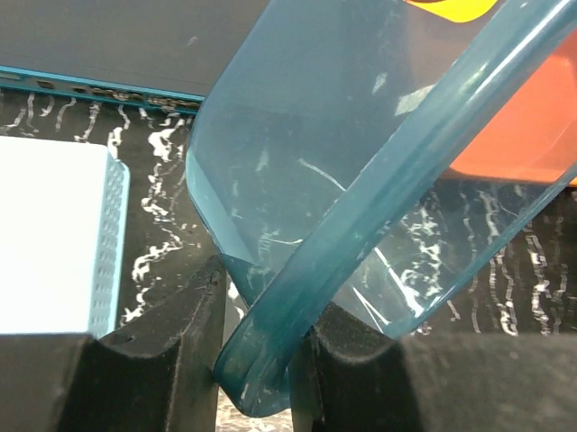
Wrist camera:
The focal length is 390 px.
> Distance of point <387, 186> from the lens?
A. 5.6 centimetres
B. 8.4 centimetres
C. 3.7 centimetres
B.
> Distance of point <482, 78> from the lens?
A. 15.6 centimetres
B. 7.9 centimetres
B.
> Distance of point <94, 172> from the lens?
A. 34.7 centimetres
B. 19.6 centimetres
A.
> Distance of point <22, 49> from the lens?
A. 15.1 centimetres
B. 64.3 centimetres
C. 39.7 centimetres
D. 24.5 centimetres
C.
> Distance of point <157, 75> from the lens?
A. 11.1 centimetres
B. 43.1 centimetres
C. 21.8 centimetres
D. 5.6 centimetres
B.
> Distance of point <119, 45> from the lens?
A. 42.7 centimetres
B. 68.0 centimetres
A.
